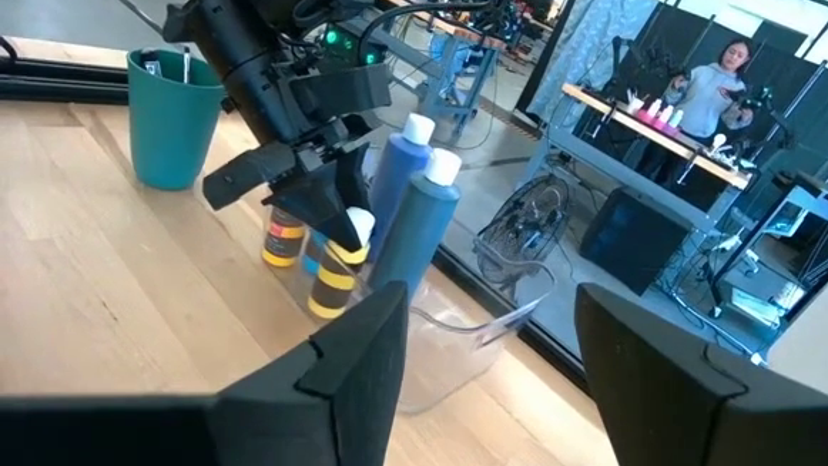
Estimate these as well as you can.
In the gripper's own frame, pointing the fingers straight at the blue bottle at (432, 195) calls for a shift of 1.1 in left and 2.3 in down.
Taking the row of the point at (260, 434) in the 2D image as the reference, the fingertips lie above it.
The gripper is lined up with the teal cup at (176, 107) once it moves 10.6 in left and 0.2 in up.
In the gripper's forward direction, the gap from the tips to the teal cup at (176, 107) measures 13.4 in.
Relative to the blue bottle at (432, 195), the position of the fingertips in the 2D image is lower.
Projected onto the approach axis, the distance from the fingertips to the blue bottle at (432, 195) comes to 10.7 in.
